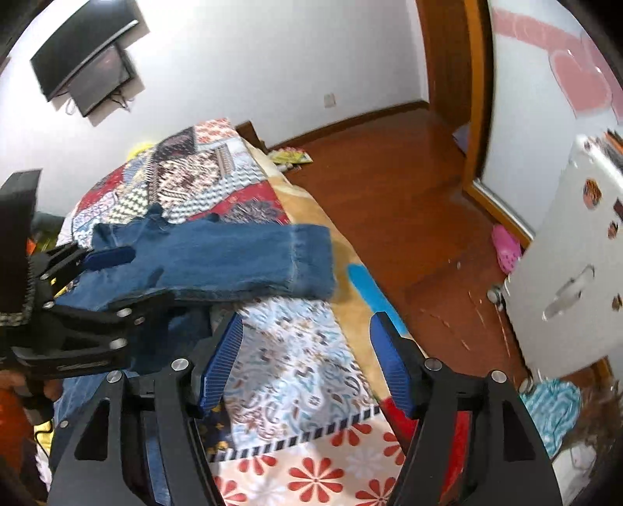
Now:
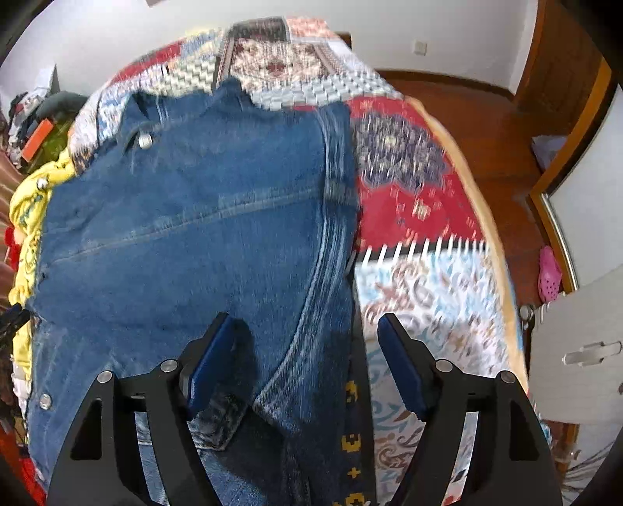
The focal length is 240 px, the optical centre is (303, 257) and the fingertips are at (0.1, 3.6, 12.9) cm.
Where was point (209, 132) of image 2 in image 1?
[144, 252]
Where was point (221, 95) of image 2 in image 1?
[146, 223]
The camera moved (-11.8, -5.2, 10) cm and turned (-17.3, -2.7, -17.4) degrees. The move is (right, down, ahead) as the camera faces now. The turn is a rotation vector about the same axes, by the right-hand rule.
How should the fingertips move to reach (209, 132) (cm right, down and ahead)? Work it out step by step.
Same point in image 1: (144, 252)
Lens distortion: too large to triangulate
Depth by eye ≈ 21.1 cm
Right of the camera ≈ -9.7 cm
Down from the camera ≈ -12.9 cm
Offset = (right, down, depth) - fingertips = (-9.7, -12.9, 21.1) - (0.1, 3.6, 12.9) = (-9.8, -16.5, 8.2) cm
Would closing now pinch that exact spot? no
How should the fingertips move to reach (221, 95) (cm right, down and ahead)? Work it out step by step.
Same point in image 1: (146, 223)
Lens distortion: too large to triangulate
Depth by eye ≈ 22.2 cm
Right of the camera ≈ -9.6 cm
Down from the camera ≈ -18.9 cm
Offset = (right, down, depth) - fingertips = (-9.6, -18.9, 22.2) - (0.1, 3.6, 12.9) = (-9.7, -22.5, 9.3) cm
Would closing now pinch that exact spot? no
